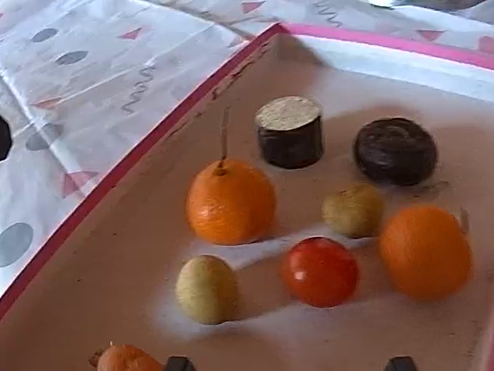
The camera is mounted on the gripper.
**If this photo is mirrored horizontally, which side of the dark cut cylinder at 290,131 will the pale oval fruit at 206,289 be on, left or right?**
Right

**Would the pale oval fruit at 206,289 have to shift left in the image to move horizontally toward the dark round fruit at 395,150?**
No

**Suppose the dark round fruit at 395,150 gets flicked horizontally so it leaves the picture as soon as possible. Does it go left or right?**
Right

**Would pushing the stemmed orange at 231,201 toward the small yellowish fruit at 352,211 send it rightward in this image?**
Yes

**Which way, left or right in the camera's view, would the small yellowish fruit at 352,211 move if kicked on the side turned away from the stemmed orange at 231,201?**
Left

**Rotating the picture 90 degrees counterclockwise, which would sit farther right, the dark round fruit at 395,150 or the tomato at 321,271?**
The tomato

